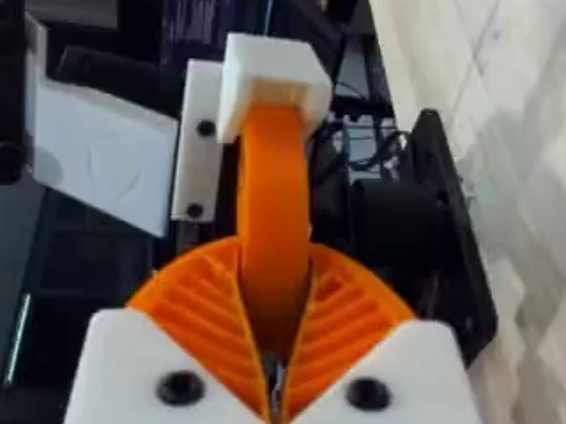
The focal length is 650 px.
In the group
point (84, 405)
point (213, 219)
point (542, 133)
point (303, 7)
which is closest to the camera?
point (84, 405)

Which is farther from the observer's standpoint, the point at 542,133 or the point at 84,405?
the point at 542,133

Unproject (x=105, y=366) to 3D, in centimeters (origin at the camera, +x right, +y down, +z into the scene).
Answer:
(-3.9, 3.4, 14.0)

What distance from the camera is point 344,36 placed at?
946 millimetres

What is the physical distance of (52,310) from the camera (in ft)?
10.649

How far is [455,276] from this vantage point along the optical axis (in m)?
0.417

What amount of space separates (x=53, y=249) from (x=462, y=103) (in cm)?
328.1

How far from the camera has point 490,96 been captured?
0.421m

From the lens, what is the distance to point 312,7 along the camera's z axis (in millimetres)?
1015

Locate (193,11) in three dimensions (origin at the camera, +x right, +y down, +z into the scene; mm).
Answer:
(-156, -350, 1122)

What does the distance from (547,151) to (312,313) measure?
0.763 ft

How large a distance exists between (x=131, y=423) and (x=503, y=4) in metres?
0.379

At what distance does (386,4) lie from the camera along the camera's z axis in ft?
2.190

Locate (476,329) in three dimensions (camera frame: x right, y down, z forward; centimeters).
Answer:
(11.4, 7.0, 38.8)

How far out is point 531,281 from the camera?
352 millimetres

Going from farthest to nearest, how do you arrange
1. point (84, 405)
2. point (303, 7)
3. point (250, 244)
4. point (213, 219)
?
point (303, 7) > point (213, 219) > point (250, 244) > point (84, 405)

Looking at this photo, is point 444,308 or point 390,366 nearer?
point 390,366

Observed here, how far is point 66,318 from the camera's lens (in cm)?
323.7

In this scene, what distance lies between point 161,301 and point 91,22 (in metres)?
3.513

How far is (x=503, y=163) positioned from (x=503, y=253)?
0.055 meters

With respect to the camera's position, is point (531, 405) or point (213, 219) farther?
point (531, 405)

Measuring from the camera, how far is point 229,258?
180mm

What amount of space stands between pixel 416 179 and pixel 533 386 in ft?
0.642
